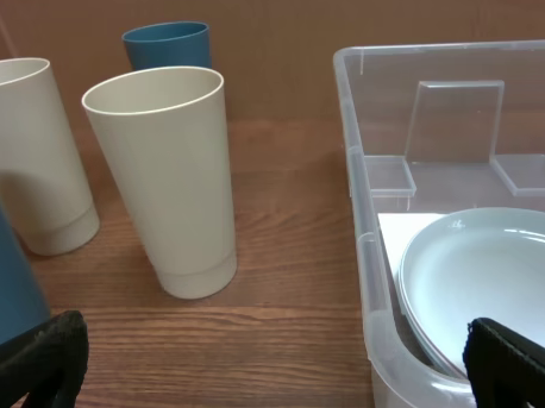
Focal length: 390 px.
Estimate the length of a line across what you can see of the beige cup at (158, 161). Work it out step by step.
True size ≈ 17.2 cm
Opposite edges: (151, 69), (168, 291)
Size in pixels = sqrt((168 - 151)^2 + (291 - 69)^2) = 223 px
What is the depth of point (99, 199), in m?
0.452
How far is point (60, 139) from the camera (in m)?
0.330
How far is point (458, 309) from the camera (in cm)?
27.4
